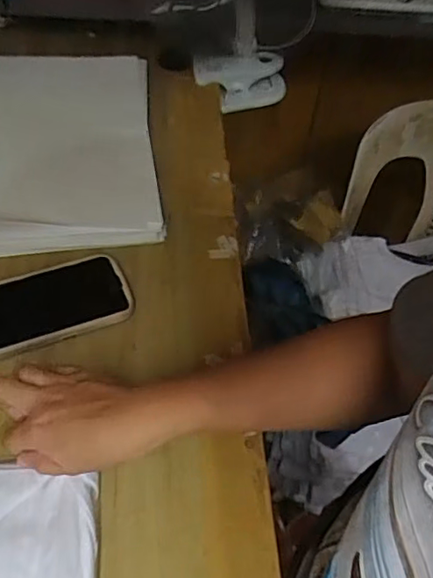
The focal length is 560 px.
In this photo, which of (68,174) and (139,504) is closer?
(139,504)

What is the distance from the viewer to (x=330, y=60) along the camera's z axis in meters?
1.030

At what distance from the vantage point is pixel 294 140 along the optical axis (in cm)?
116.6

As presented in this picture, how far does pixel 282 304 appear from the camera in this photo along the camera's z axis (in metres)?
0.856

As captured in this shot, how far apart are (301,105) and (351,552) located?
3.141ft

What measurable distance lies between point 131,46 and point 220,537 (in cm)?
64.5

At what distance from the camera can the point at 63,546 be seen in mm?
375

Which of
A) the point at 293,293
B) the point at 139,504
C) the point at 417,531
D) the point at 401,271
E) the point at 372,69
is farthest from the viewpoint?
the point at 372,69

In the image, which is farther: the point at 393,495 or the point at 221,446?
the point at 221,446

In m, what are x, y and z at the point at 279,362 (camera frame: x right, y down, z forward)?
(0.043, 0.051, 0.399)

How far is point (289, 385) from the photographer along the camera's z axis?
391 millimetres

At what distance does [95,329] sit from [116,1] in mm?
611

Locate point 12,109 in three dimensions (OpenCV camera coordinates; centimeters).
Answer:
(-24.4, -21.6, 65.3)

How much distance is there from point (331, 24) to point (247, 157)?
1.246ft

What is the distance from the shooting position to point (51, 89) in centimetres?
69.5

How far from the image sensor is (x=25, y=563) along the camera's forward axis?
1.203 ft

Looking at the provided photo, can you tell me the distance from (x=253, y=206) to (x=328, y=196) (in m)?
0.166

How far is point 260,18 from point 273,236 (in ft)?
1.072

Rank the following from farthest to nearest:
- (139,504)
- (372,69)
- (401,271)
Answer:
(372,69) > (401,271) > (139,504)

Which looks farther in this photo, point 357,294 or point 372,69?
point 372,69

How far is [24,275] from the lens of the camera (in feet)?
1.697

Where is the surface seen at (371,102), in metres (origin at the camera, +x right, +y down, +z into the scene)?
(0.320, -0.386, 1.156)

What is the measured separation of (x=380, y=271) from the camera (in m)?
0.976
